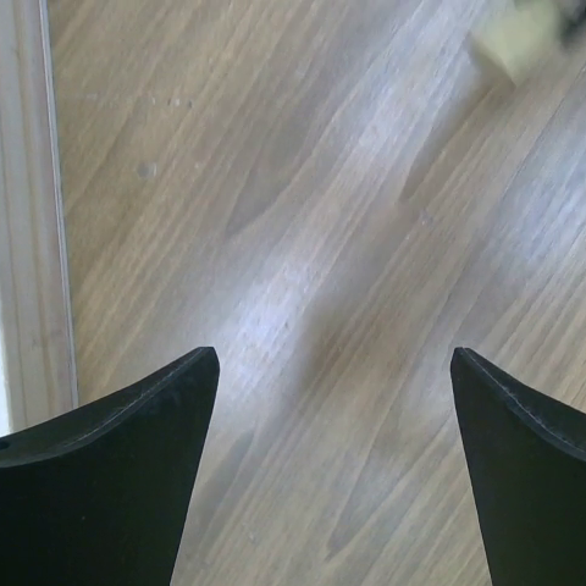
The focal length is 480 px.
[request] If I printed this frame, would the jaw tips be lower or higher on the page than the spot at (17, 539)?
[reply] In the frame, the jaw tips appear higher than the spot at (17, 539).
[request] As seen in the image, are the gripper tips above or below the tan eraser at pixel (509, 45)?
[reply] The gripper tips appear below the tan eraser at pixel (509, 45) in the image.
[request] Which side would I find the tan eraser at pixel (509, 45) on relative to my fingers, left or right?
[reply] The answer is right.
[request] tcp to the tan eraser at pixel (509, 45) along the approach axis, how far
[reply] 4.2 inches from the fingertips.
